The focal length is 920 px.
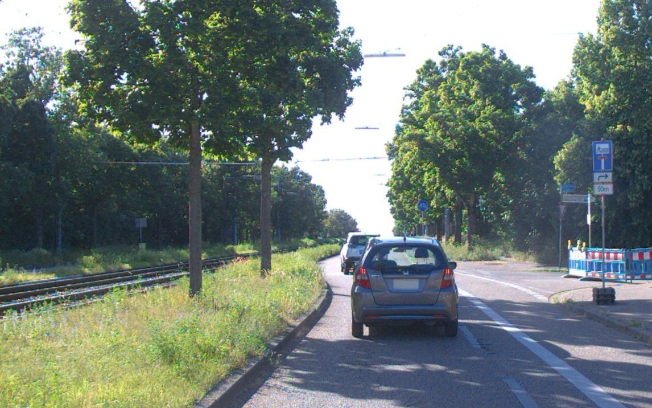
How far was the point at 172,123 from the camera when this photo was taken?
51.3ft

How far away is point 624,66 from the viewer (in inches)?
1718

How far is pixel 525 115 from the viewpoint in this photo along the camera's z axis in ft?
162

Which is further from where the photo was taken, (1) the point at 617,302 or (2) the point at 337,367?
(1) the point at 617,302

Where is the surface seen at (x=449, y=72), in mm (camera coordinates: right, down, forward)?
(7844, -8012, 58264)

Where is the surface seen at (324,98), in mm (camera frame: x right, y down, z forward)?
(-51, -2895, 26787)

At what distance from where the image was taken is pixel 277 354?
38.0 feet

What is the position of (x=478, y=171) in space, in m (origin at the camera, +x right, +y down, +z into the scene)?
(9.12, -1.86, 54.32)

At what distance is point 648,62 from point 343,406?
3817cm

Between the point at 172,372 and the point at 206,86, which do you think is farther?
the point at 206,86

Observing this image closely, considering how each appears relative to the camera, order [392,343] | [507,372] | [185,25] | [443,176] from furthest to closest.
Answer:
[443,176], [185,25], [392,343], [507,372]

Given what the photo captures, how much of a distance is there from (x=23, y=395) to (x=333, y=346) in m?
5.86

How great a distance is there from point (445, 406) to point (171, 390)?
2.54m

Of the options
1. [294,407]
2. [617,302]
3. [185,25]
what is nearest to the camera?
[294,407]

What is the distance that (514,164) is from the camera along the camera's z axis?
163 feet

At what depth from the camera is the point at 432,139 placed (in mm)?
50099

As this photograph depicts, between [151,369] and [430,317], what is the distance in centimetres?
539

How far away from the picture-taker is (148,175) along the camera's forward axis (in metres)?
77.6

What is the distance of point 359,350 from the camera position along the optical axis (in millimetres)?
12739

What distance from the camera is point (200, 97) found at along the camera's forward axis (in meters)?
16.8

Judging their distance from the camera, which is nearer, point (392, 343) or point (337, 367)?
point (337, 367)

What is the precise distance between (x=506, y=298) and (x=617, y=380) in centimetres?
1323

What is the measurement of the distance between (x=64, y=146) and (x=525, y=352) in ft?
193
